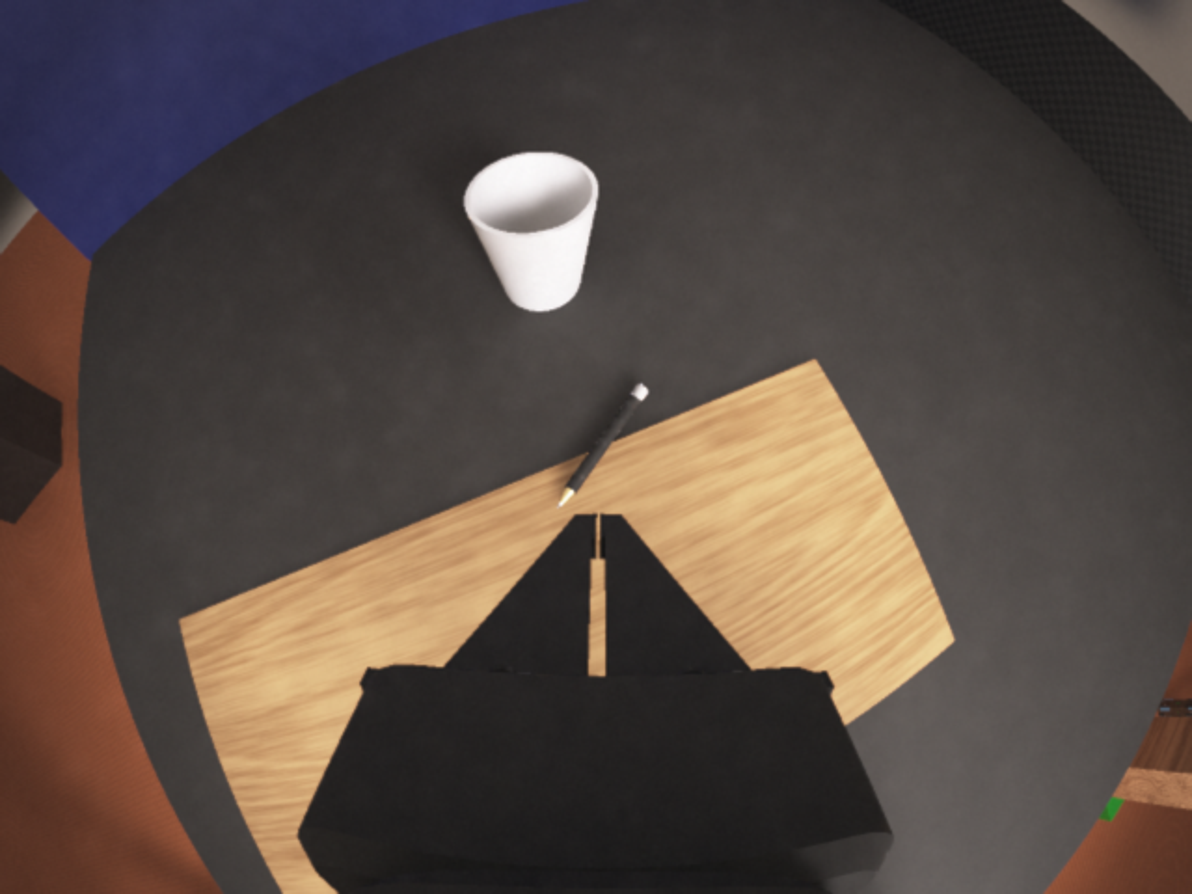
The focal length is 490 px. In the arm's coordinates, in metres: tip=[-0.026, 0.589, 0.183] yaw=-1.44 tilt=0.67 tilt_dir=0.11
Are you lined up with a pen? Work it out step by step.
Pen: pixel (602, 444)
Spot straight below the gripper: (595, 554)
Error right in the picture ≈ 0.003 m
Error up in the picture ≈ 0.062 m
Picture right, in the arm's axes = (cos(yaw), sin(yaw)) = (cos(-1.44), sin(-1.44)) = (0.130, -0.991)
Picture up, in the arm's axes = (-sin(yaw), cos(yaw)) = (0.991, 0.130)
Move = error right × picture right + error up × picture up = 0.003 × (0.130, -0.991) + 0.062 × (0.991, 0.130) = (0.062, 0.005) m
New position = tip + move = (-0.026, 0.589) + (0.062, 0.005) = (0.036, 0.594) m
Length of the move = √(0.062² + 0.005²) = 0.062 m
Lined up (within 0.02 m)? 0.062 ≥ 0.02, so no
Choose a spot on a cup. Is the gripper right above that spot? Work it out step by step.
Cup: pixel (535, 207)
Spot straight below the gripper: (595, 554)
Error right in the picture ≈ -0.041 m
Error up in the picture ≈ 0.216 m
Picture right, in the arm's axes = (cos(yaw), sin(yaw)) = (cos(-1.44), sin(-1.44)) = (0.130, -0.991)
Picture up, in the arm's axes = (-sin(yaw), cos(yaw)) = (0.991, 0.130)
Move = error right × picture right + error up × picture up = -0.041 × (0.130, -0.991) + 0.216 × (0.991, 0.130) = (0.209, 0.069) m
New position = tip + move = (-0.026, 0.589) + (0.209, 0.069) = (0.183, 0.658) m
Length of the move = √(0.209² + 0.069²) = 0.220 m
Lined up (within 0.02 m)? 0.220 ≥ 0.02, so no
